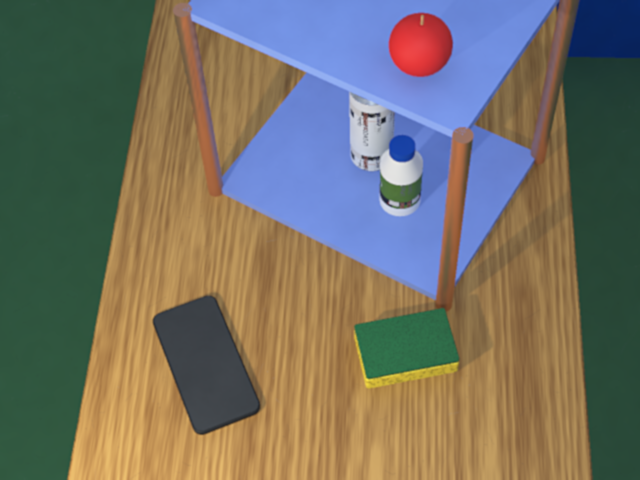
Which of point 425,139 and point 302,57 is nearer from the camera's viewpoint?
point 302,57

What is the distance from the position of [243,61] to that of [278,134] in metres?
0.142

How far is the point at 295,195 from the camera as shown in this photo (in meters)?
1.405

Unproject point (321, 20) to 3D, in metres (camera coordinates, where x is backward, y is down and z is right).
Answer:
(-1.150, -0.218, 0.001)

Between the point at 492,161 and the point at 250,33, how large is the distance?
0.410m

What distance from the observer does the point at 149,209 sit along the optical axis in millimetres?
1414

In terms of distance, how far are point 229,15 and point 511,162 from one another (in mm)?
438

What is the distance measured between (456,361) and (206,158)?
375 mm

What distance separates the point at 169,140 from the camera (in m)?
1.471

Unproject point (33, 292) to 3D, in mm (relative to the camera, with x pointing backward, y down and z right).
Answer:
(-2436, 111, -603)

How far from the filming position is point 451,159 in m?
1.090

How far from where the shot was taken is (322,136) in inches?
57.21

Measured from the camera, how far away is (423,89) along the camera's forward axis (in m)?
1.097

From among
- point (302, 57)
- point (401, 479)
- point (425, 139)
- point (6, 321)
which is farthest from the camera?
point (6, 321)

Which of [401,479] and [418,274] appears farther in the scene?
[418,274]

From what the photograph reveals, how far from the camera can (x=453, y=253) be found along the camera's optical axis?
1.219m

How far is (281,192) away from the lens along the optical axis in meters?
1.408

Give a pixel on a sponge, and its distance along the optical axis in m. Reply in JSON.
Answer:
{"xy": [406, 348], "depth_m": 1.265}
